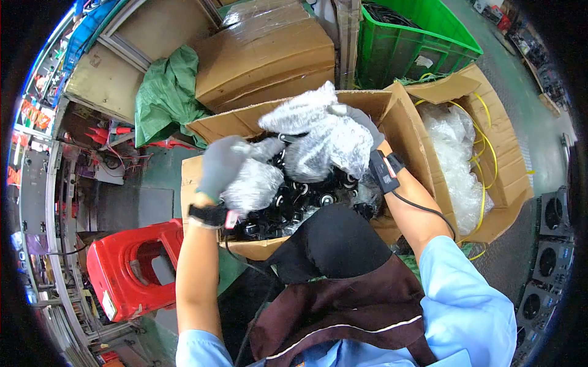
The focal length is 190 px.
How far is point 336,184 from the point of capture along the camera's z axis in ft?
1.866

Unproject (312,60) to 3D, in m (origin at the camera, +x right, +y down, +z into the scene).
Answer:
(0.047, -0.347, 0.423)

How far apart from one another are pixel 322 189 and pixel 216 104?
0.405 m

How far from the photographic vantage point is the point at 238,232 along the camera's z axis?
0.538 m

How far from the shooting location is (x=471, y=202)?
0.379 meters

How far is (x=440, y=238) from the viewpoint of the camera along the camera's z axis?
0.223 metres

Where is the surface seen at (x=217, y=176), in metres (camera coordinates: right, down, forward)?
(-0.131, -0.021, 0.297)

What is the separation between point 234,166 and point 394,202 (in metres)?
0.290

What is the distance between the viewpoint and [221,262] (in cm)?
75.4

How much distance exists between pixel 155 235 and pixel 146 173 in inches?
21.91

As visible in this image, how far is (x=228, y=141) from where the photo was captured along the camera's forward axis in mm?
313

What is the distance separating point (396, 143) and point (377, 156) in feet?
0.546

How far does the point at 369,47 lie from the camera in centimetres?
46.4

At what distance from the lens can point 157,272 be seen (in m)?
0.762

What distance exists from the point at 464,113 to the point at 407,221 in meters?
0.505

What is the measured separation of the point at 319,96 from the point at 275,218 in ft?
1.135

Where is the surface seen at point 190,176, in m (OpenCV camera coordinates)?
(-0.336, -0.040, 0.537)

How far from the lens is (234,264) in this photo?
73.1 centimetres
